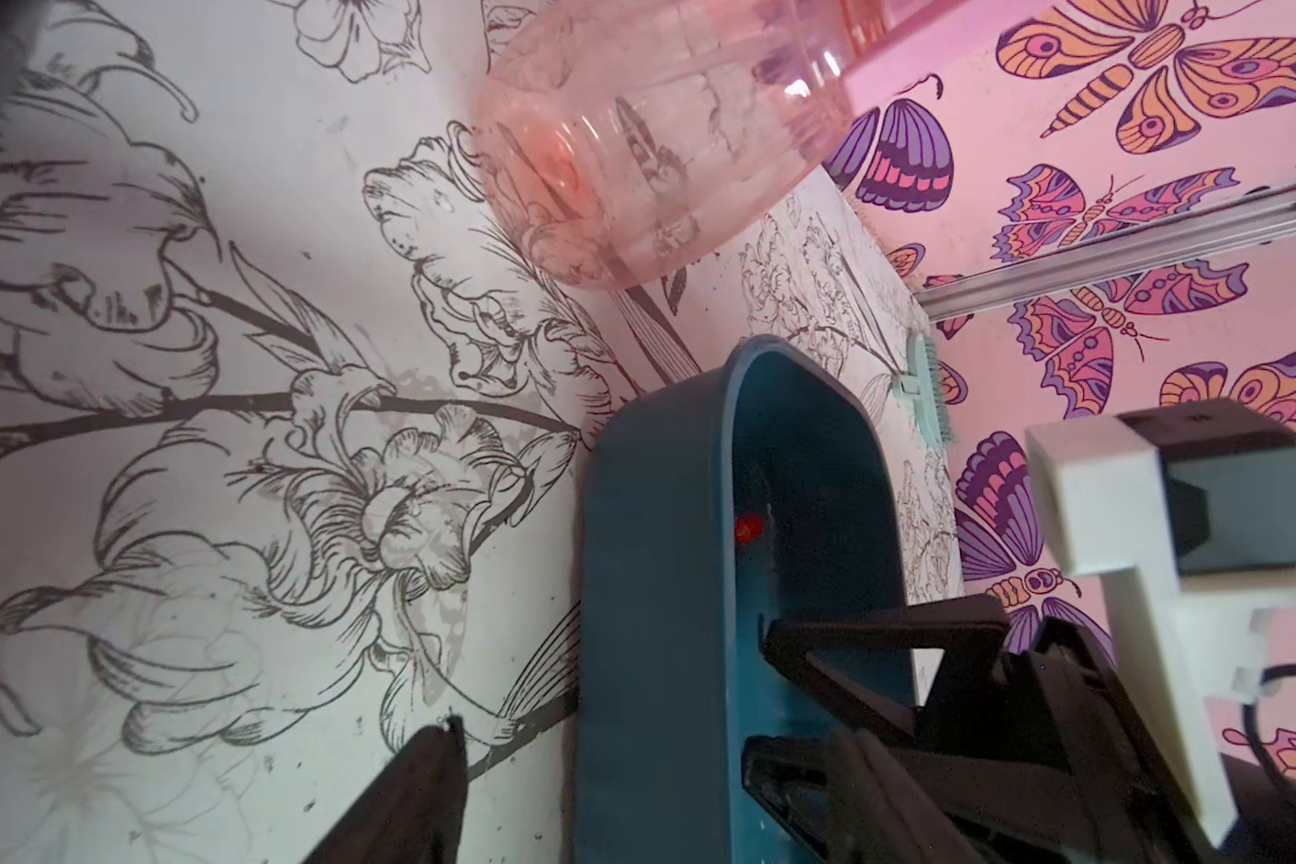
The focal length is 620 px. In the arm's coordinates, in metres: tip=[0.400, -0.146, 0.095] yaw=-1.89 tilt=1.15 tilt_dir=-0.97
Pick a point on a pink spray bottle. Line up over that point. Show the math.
Pink spray bottle: pixel (693, 77)
Where the gripper would land: (358, 730)
Offset right in the picture: about 0.020 m
Offset up in the picture: about 0.147 m
Picture right, in the arm's axes = (cos(yaw), sin(yaw)) = (cos(-1.89), sin(-1.89)) = (-0.314, -0.949)
Picture up, in the arm's axes = (-sin(yaw), cos(yaw)) = (0.949, -0.314)
Move = offset right * picture right + offset up * picture up = 0.020 * (-0.314, -0.949) + 0.147 * (0.949, -0.314) = (0.133, -0.065) m
New position = tip + move = (0.400, -0.146) + (0.133, -0.065) = (0.533, -0.211) m
Distance to move = sqrt(0.133^2 + (-0.065)^2) = 0.148 m
Lined up to begin with (within 0.02 m)? 0.148 >= 0.02, so no
